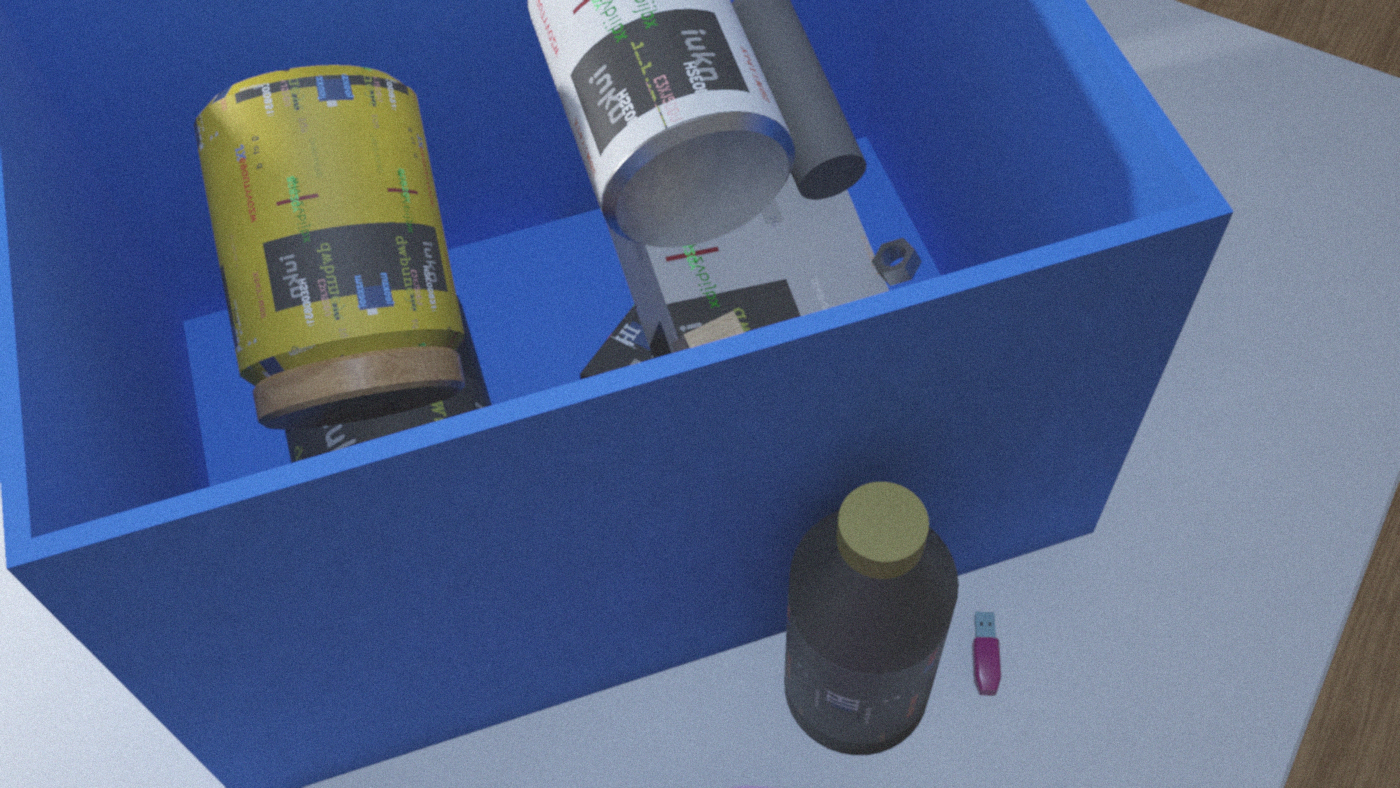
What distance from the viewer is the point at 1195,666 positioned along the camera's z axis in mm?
598

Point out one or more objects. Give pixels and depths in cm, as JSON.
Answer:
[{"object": "jar", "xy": [330, 246], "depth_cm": 49.7}, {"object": "cylinder", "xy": [802, 99], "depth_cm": 57.0}]

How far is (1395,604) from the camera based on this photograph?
157.6cm

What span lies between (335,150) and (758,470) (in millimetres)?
187

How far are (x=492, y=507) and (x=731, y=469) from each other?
0.083m

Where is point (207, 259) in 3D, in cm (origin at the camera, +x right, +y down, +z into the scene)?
(-23.5, -6.4, 68.0)

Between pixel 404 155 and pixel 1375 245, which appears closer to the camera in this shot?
pixel 404 155

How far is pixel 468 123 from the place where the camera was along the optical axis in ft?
2.174

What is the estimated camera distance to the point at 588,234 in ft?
2.400

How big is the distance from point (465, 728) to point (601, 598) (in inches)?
4.09

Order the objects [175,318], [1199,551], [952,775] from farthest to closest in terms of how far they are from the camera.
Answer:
[175,318] → [1199,551] → [952,775]

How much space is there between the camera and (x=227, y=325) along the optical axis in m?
0.707

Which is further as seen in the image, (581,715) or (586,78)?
(581,715)

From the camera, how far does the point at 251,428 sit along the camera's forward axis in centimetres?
67.4

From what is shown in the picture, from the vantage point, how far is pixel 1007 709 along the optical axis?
59.1 cm

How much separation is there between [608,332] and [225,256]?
225 mm

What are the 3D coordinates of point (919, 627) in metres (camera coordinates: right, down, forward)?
(0.076, 0.081, 0.494)

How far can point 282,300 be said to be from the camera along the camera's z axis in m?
0.496
